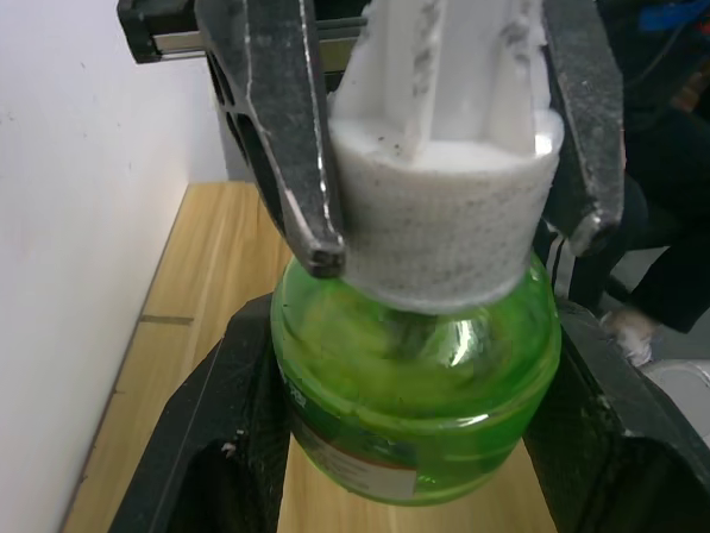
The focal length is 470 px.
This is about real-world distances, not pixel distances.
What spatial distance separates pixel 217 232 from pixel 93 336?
0.19m

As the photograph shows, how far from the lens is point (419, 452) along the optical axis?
2.39 inches

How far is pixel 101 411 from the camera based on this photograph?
328 millimetres

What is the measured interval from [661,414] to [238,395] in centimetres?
5.4

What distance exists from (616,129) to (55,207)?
31.8cm

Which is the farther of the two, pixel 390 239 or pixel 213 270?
pixel 213 270

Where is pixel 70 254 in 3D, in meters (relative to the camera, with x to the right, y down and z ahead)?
(-0.184, -0.008, 0.303)

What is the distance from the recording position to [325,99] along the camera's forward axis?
5.7cm

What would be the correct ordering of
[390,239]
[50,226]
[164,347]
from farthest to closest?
[164,347], [50,226], [390,239]

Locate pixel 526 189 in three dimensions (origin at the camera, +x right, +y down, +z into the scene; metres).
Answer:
(0.018, -0.008, 0.050)

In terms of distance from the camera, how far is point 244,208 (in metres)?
0.52

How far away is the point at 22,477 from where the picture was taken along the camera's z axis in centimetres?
24.5

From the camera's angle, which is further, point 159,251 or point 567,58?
point 159,251

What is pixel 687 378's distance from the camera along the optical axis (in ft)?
1.09

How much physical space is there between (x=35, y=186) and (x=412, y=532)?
0.962 ft

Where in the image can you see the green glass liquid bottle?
[418,377]

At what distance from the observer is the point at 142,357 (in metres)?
0.37

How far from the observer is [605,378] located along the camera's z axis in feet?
0.20
